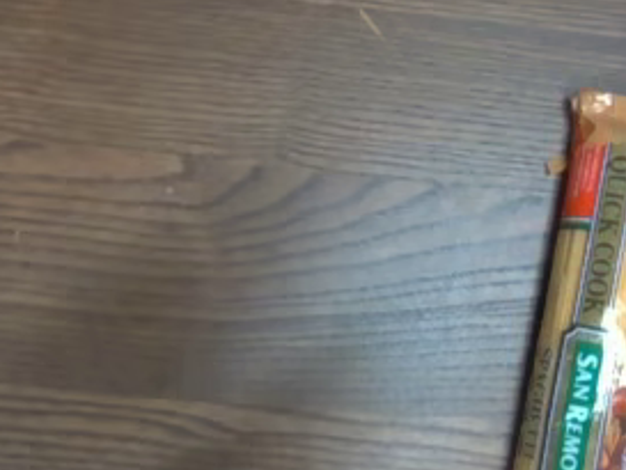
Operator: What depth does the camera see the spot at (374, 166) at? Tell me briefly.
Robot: 39.0 cm from the camera.
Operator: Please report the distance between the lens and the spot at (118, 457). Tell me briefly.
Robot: Somewhere near 37.2 cm.
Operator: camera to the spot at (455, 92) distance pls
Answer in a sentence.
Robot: I'd estimate 39.5 cm.
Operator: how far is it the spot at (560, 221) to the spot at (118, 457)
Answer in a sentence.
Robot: That's roughly 25.6 cm.
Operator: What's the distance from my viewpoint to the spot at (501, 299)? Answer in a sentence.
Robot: It's 38.1 cm away.
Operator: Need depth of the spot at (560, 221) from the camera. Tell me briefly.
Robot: About 38.6 cm.
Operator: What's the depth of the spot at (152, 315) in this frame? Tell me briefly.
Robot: Roughly 38.0 cm.
